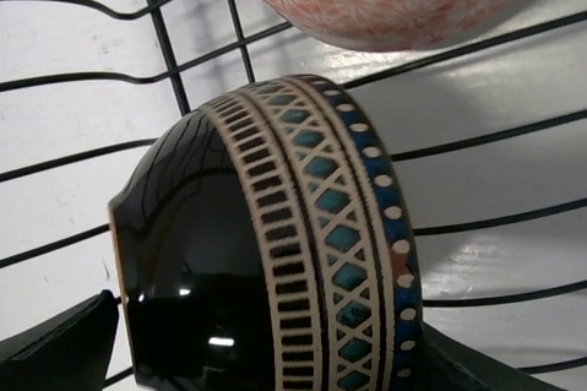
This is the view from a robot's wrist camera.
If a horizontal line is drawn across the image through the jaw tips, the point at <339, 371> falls below it.
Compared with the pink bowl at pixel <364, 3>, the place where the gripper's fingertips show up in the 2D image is lower.
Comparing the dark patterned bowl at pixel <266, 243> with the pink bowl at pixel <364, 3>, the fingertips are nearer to the dark patterned bowl.
